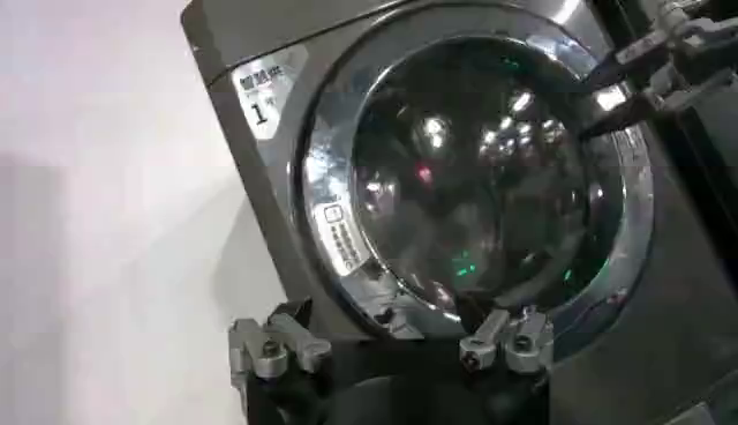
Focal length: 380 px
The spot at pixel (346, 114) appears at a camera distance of 23.9 inches.
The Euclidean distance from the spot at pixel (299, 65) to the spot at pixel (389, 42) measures 6.0 inches.
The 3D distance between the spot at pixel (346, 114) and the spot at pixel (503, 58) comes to 11.5 inches.
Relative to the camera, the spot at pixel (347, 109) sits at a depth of 23.9 inches.
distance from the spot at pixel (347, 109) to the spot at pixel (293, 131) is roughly 3.7 inches
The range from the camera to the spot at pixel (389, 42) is 24.7 inches.
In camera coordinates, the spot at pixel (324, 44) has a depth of 24.9 inches.
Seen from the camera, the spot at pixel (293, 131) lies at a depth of 24.0 inches.
